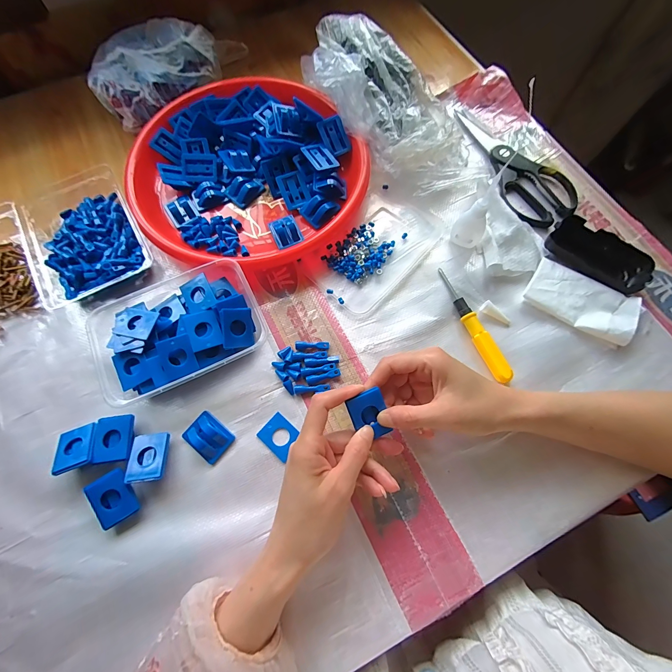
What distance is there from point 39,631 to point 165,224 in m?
0.41

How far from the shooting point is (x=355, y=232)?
40.0 centimetres

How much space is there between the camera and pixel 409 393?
31.3 cm

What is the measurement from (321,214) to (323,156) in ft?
0.25

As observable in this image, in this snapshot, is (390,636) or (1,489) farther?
(1,489)

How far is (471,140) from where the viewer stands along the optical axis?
1.478 ft

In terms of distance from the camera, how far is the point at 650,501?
1.855 ft

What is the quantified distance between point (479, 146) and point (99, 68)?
0.53m

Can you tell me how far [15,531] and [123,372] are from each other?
0.557ft

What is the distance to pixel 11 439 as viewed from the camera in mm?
324

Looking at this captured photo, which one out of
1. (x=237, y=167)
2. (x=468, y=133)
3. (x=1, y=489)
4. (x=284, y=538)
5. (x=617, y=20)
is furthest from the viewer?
(x=617, y=20)

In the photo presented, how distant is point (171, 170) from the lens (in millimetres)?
416

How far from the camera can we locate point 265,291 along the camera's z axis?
14.97 inches

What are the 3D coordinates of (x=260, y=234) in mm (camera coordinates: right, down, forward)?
(-97, -130, 405)

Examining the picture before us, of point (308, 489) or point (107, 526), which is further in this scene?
point (107, 526)

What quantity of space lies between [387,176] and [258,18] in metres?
0.45

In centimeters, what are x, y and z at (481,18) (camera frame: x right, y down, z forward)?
(49.2, -107.4, 107.2)

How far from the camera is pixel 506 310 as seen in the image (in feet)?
1.21

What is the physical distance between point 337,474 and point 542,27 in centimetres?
150.8

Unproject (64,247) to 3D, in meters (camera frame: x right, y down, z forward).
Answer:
(-0.328, -0.107, 0.383)

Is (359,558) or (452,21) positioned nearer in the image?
(359,558)

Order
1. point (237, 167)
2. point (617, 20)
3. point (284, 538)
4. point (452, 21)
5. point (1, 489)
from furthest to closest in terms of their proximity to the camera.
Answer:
point (452, 21)
point (617, 20)
point (237, 167)
point (1, 489)
point (284, 538)

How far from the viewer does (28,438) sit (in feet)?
1.07
